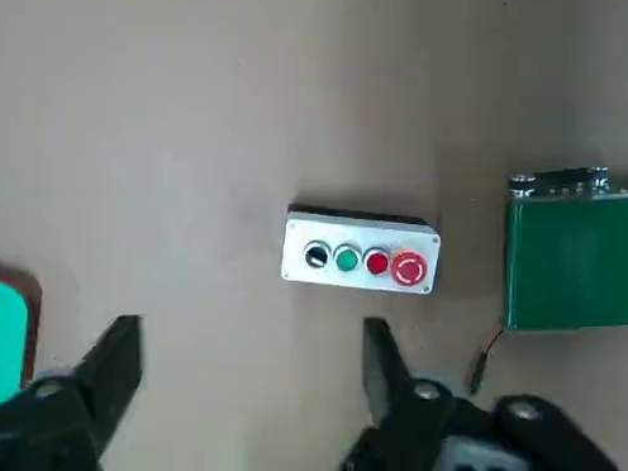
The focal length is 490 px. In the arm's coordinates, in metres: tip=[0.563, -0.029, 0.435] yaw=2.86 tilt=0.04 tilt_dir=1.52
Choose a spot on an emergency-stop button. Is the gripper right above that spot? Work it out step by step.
Emergency-stop button: at (409, 267)
Where the gripper would land: (276, 155)
Error right in the image: about 0.143 m
Error up in the image: about -0.110 m
Image right, in the arm's axes = (cos(yaw), sin(yaw)) = (cos(2.86), sin(2.86)) = (-0.961, 0.278)
Image up, in the arm's axes = (-sin(yaw), cos(yaw)) = (-0.278, -0.961)
Move = error right * image right + error up * image up = 0.143 * (-0.961, 0.278) + (-0.110) * (-0.278, -0.961) = (-0.107, 0.145) m
New position = tip + move = (0.563, -0.029) + (-0.107, 0.145) = (0.456, 0.116) m
Length of the move = sqrt((-0.107)^2 + 0.145^2) = 0.180 m
Lined up (within 0.02 m)? 0.180 >= 0.02, so no
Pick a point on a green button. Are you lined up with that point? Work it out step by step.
Green button: at (347, 258)
Where the gripper would land: (276, 155)
Error right in the image: about 0.078 m
Error up in the image: about -0.103 m
Image right, in the arm's axes = (cos(yaw), sin(yaw)) = (cos(2.86), sin(2.86)) = (-0.961, 0.278)
Image up, in the arm's axes = (-sin(yaw), cos(yaw)) = (-0.278, -0.961)
Move = error right * image right + error up * image up = 0.078 * (-0.961, 0.278) + (-0.103) * (-0.278, -0.961) = (-0.046, 0.121) m
New position = tip + move = (0.563, -0.029) + (-0.046, 0.121) = (0.517, 0.092) m
Length of the move = sqrt((-0.046)^2 + 0.121^2) = 0.129 m
Lined up (within 0.02 m)? 0.129 >= 0.02, so no
